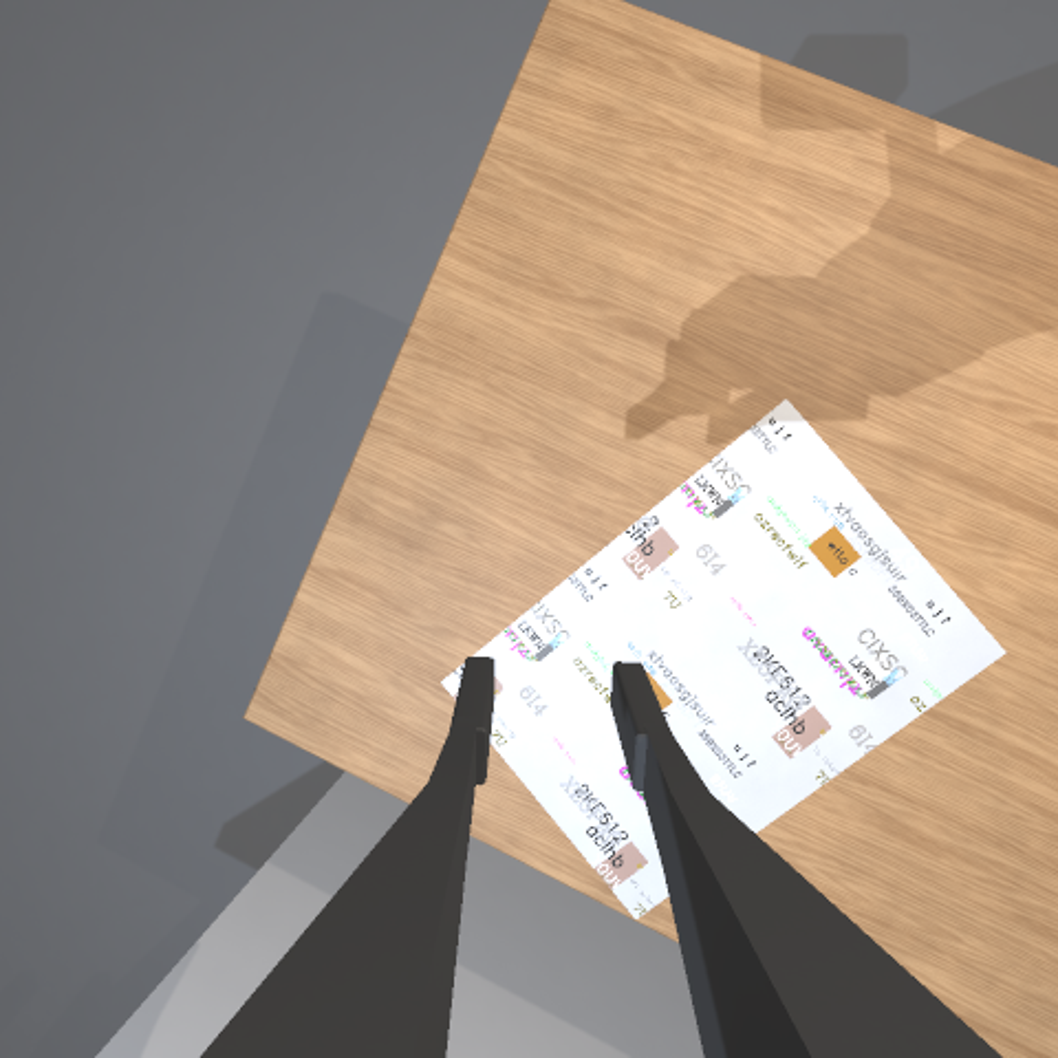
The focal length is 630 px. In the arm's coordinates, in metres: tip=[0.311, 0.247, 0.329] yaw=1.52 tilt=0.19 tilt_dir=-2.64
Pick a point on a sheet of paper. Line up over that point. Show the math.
Sheet of paper: at (730, 646)
Where the gripper would land: (572, 572)
Gap right in the picture ≈ 0.104 m
Gap up in the picture ≈ -0.045 m
Picture right, in the arm's axes = (cos(yaw), sin(yaw)) = (cos(1.52), sin(1.52)) = (0.051, 0.999)
Picture up, in the arm's axes = (-sin(yaw), cos(yaw)) = (-0.999, 0.051)
Move = gap right × picture right + gap up × picture up = 0.104 × (0.051, 0.999) + (-0.045) × (-0.999, 0.051) = (0.050, 0.102) m
Target = tip + move = (0.311, 0.247) + (0.050, 0.102) = (0.361, 0.349) m
Length of the move = √(0.050² + 0.102²) = 0.114 m
Lined up before moving (within 0.02 m)? 0.114 ≥ 0.02, so no
